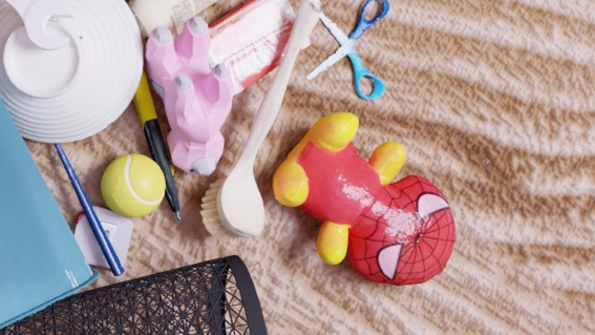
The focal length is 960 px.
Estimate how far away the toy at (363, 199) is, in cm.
104.0
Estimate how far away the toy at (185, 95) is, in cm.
97.4
